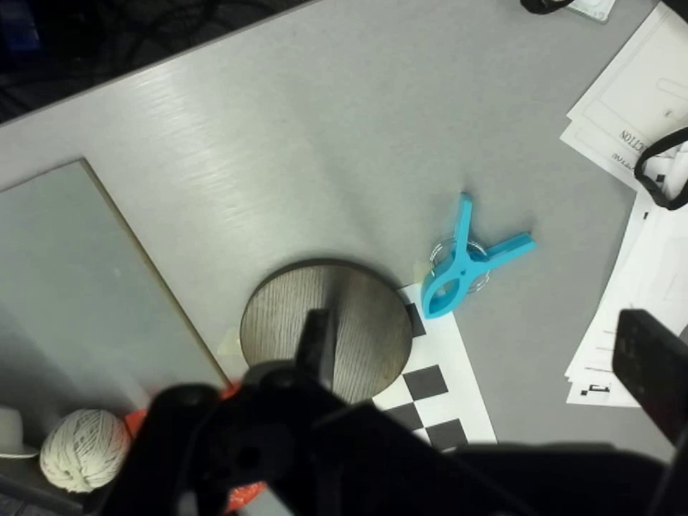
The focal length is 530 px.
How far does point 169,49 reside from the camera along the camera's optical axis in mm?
1156

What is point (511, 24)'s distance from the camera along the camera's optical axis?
39.2 centimetres

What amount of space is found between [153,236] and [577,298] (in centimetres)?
40.3

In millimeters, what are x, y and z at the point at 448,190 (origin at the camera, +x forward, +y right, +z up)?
(454, 91, 58)

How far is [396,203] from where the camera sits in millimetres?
461

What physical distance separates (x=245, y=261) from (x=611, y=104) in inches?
13.46

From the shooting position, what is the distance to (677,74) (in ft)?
1.329

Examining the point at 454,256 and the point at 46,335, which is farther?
the point at 46,335

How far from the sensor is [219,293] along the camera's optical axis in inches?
20.10

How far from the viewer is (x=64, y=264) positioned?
0.499 meters

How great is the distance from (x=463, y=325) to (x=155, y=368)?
0.319 m

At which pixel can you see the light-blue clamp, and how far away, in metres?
(461, 267), 0.463 metres

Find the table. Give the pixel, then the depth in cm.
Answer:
[438,122], 42.7 cm

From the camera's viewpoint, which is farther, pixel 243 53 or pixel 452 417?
pixel 452 417

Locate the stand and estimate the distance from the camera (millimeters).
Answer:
(370, 330), 504 millimeters

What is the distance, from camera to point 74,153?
0.450 meters

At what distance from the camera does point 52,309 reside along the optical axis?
52.3 cm

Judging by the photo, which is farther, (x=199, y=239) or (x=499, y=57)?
(x=199, y=239)

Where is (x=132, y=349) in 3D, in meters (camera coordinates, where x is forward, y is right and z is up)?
(0.543, -0.213, -0.093)

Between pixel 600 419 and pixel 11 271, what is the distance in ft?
2.026
